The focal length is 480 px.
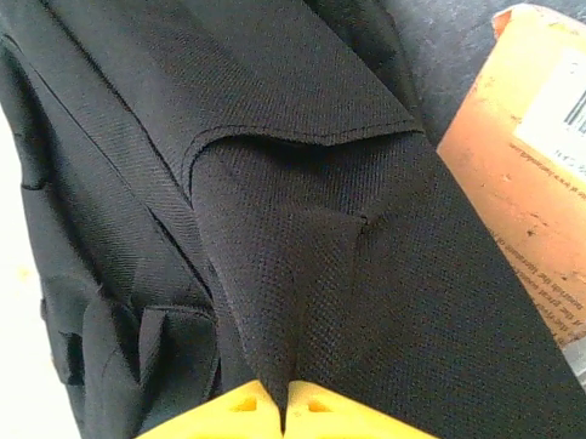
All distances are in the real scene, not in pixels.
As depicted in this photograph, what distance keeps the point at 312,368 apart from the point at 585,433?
8.2 centimetres

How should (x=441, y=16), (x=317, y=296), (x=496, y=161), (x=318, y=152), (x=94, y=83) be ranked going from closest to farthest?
(x=317, y=296) → (x=318, y=152) → (x=94, y=83) → (x=496, y=161) → (x=441, y=16)

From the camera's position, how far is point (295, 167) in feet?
0.414

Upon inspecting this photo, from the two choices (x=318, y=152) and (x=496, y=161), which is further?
(x=496, y=161)

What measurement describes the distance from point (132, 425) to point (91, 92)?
11.4cm

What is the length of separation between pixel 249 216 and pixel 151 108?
0.052 m

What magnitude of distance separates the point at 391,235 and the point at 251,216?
0.044 m

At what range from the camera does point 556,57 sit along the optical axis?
0.505 feet

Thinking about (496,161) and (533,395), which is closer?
(533,395)

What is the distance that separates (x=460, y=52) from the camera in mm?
200

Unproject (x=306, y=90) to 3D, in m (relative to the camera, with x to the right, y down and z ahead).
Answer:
(0.004, -0.040, 0.147)

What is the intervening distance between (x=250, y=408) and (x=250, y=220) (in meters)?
0.041

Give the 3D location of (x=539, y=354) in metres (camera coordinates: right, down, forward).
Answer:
(0.067, 0.037, 0.128)

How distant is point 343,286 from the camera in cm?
11.1

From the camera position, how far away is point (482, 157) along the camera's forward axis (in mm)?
181

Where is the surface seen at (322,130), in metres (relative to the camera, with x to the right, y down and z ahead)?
(0.008, -0.025, 0.136)

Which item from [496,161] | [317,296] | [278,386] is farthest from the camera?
[496,161]

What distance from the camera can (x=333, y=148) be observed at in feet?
0.451

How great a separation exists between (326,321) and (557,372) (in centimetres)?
7.1

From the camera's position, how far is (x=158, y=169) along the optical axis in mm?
135

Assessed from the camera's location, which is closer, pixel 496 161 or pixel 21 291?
pixel 496 161

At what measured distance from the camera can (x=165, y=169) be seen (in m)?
0.134

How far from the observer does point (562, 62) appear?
0.501 ft
